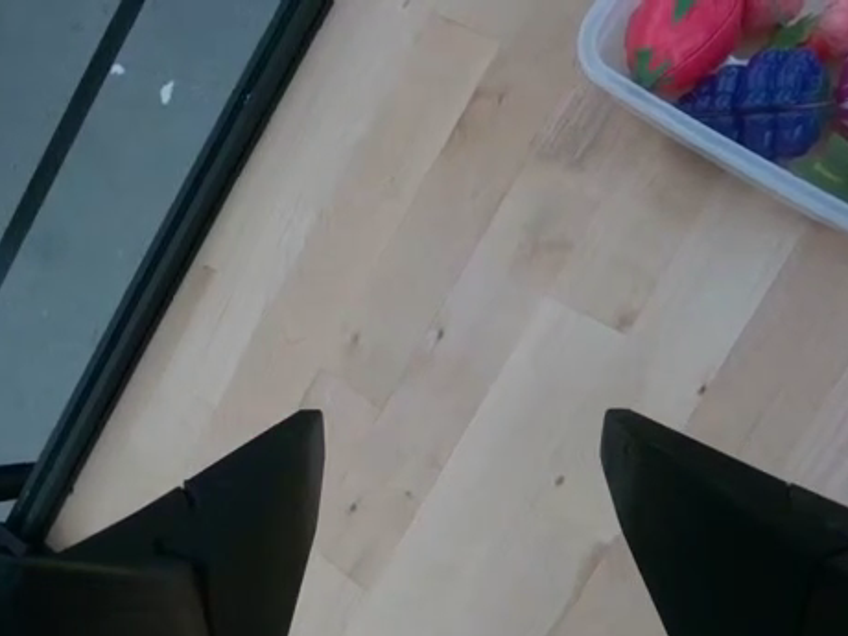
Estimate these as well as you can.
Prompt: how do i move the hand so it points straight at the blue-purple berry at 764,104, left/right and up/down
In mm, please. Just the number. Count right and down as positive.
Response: (143, -63)

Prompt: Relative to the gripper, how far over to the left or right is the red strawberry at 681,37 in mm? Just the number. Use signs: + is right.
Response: 111

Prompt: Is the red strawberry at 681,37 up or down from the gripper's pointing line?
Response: up

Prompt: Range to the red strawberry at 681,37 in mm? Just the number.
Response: 270

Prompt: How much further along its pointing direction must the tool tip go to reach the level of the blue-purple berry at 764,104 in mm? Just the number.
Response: 183

